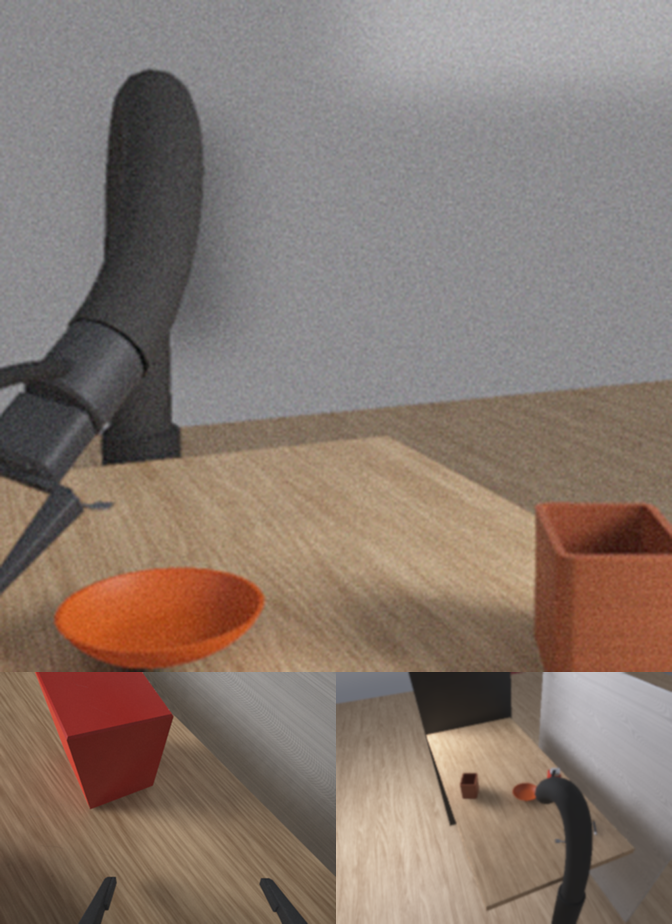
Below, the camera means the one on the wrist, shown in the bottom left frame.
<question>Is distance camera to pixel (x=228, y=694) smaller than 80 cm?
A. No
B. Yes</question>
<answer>B</answer>
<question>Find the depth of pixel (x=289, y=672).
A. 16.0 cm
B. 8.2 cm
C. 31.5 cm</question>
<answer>C</answer>
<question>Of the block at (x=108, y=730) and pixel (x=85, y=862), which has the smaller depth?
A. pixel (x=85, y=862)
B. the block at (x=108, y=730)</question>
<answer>B</answer>
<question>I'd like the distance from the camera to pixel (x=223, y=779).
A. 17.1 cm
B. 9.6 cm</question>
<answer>A</answer>
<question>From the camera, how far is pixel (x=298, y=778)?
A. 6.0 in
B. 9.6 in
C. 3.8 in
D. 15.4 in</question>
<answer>D</answer>
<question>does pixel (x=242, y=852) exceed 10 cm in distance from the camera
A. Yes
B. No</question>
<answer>A</answer>
